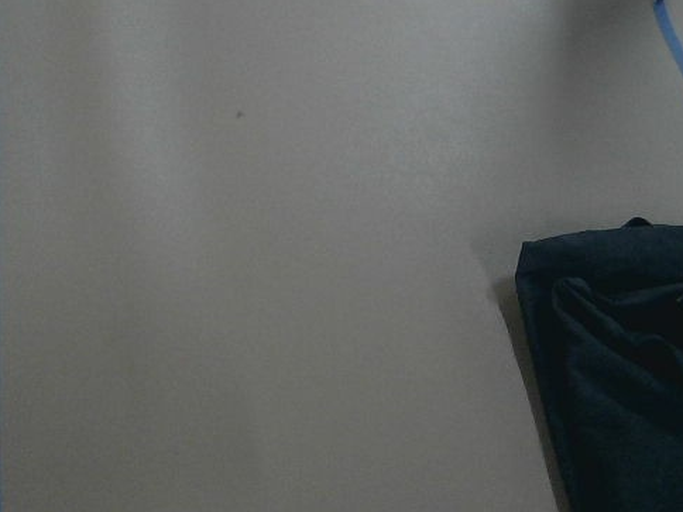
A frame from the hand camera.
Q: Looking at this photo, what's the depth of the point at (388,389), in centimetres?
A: About 29.4 cm
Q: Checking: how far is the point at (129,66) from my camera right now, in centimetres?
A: About 35.4 cm
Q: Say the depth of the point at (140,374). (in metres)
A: About 0.287 m
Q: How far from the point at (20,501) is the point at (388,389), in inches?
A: About 6.0 in
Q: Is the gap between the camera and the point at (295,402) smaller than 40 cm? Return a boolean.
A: True
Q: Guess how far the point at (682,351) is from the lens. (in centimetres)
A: About 29.0 cm
